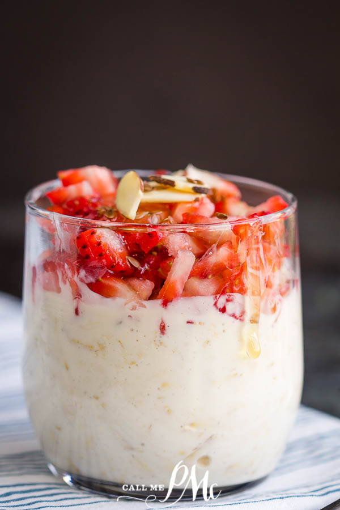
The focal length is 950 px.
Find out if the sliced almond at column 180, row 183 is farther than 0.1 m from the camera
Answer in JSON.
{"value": true}

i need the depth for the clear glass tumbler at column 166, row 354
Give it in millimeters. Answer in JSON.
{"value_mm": 260}

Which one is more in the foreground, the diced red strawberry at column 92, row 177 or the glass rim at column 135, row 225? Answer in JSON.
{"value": "glass rim"}

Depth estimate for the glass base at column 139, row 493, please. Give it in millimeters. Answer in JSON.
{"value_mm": 274}

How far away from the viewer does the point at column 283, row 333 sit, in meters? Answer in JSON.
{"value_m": 0.277}

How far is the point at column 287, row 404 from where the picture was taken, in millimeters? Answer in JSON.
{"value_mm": 286}

